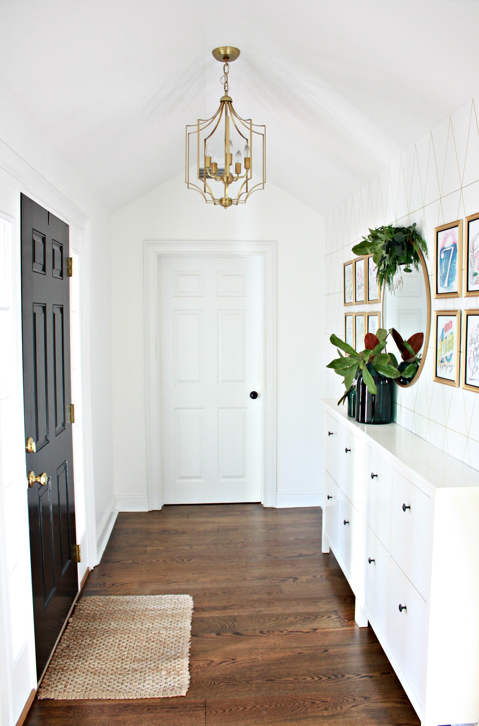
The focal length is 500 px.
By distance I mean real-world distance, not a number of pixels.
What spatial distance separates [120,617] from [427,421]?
180 cm

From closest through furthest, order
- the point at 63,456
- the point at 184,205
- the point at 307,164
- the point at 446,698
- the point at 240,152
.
the point at 446,698 < the point at 240,152 < the point at 63,456 < the point at 307,164 < the point at 184,205

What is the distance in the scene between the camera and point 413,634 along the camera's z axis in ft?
5.90

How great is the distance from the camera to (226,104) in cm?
195

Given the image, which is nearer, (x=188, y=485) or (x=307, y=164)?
(x=307, y=164)

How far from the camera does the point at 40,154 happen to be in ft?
6.95

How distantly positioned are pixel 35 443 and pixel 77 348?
0.96 m

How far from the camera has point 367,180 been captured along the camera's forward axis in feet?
9.61

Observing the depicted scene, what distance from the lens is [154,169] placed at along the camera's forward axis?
11.0 ft

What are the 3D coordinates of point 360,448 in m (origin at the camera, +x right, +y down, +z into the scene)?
(0.59, 0.41, 2.44)

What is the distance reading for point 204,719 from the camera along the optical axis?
1.90 metres

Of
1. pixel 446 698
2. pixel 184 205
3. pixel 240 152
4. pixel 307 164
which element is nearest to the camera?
pixel 446 698

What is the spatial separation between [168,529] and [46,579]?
1.50 metres

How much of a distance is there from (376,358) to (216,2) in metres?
1.60

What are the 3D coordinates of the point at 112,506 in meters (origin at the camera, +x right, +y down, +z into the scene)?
(-0.98, 1.10, 3.84)

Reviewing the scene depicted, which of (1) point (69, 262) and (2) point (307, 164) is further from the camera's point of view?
(2) point (307, 164)

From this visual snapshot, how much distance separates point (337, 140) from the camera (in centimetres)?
261

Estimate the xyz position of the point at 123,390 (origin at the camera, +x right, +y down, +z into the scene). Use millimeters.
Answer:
(-908, 216, 3922)

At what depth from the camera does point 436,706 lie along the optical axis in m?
1.68

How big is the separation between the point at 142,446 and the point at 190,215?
1835 mm

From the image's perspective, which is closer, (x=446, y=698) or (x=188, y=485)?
(x=446, y=698)

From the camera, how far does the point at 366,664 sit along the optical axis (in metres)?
2.21

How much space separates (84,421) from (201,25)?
2118mm
